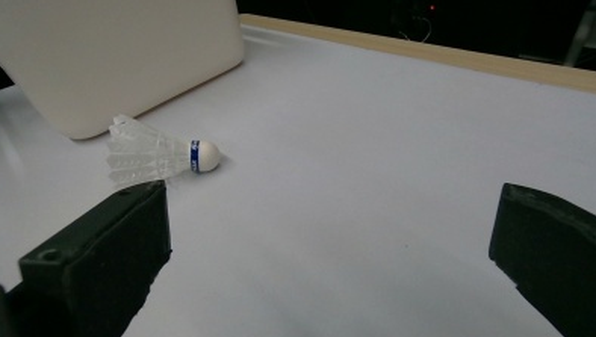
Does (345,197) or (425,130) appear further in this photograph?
(425,130)

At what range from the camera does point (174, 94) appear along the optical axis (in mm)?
383

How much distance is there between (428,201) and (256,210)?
4.69 inches

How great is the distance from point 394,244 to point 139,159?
0.619 feet

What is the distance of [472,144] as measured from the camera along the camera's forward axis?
0.261 metres

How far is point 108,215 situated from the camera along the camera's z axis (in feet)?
0.230

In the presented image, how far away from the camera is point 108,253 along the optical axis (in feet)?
0.210

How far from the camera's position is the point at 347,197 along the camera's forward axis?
0.235 meters

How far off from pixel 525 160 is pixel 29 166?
444 millimetres

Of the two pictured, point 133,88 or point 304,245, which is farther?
point 133,88

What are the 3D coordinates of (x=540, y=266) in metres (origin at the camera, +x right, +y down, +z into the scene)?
(0.055, 0.022, 0.075)

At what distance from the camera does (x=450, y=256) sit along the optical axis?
0.614ft

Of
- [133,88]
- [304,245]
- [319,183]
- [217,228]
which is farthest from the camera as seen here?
[133,88]

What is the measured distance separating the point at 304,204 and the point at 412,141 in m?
0.109

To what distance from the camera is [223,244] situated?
219 mm

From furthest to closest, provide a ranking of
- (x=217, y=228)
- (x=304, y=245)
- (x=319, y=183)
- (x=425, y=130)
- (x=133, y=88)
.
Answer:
(x=133, y=88) > (x=425, y=130) > (x=319, y=183) > (x=217, y=228) > (x=304, y=245)

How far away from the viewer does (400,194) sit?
0.230 m

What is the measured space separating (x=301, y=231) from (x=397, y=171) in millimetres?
89

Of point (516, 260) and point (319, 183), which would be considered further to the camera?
point (319, 183)

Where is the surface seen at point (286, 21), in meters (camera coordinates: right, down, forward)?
(-0.022, -0.281, 0.625)

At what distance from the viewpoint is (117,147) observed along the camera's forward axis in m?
0.236

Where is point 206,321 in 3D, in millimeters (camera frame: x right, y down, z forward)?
(-50, 84, 180)

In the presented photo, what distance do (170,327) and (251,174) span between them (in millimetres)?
126
